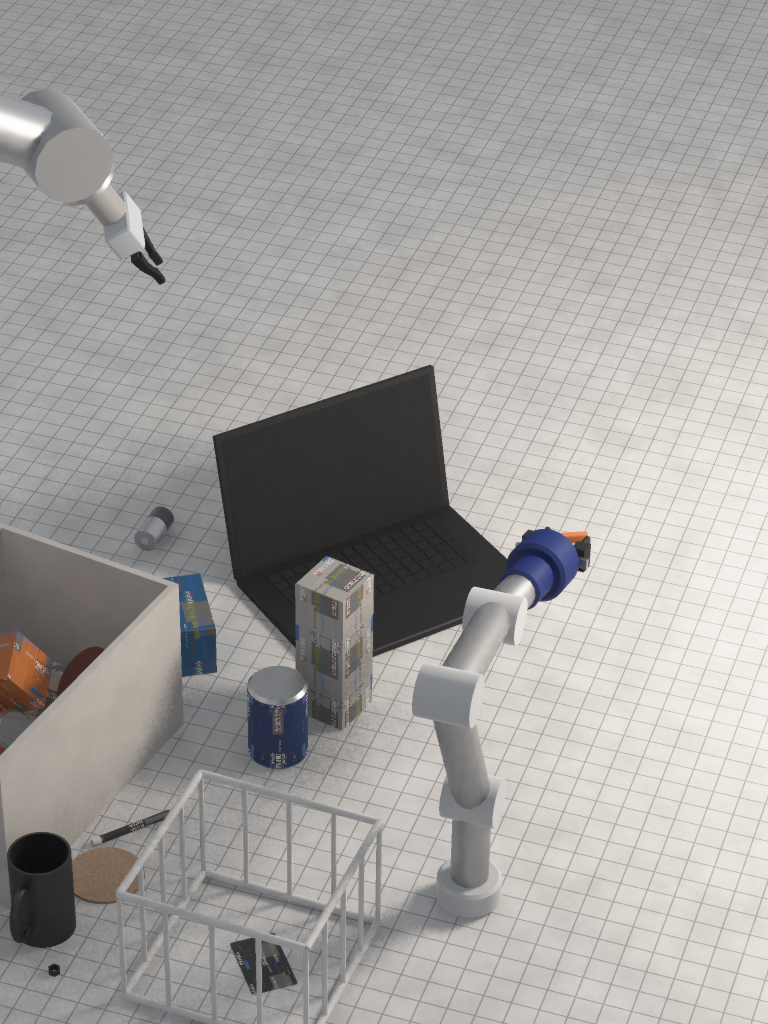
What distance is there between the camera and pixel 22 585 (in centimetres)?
351.1

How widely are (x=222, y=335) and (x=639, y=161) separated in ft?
2.871

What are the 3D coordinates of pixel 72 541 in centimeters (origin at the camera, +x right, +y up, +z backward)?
(-42.4, -4.0, -382.2)

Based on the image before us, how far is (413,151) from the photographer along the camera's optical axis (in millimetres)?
4726

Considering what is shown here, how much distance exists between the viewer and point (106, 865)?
3.299 metres

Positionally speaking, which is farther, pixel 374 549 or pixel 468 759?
pixel 374 549

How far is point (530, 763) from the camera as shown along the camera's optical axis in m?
3.463

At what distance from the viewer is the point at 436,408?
382.5cm

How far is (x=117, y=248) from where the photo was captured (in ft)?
11.865

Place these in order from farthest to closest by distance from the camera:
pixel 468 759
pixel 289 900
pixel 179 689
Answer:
pixel 179 689, pixel 289 900, pixel 468 759

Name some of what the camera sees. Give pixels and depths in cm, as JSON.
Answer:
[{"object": "mug", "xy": [41, 890], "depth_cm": 314.1}, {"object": "coaster", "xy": [102, 874], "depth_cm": 328.7}]

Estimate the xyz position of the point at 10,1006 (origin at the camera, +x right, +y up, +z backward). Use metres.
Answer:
(-0.415, -0.549, -3.119)

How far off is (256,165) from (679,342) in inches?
33.44

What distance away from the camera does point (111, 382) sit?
13.588 feet

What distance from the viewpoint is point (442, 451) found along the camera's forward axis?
3851mm

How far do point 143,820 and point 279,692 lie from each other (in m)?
0.224

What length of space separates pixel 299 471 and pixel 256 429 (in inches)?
3.71

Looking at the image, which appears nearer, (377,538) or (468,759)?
(468,759)
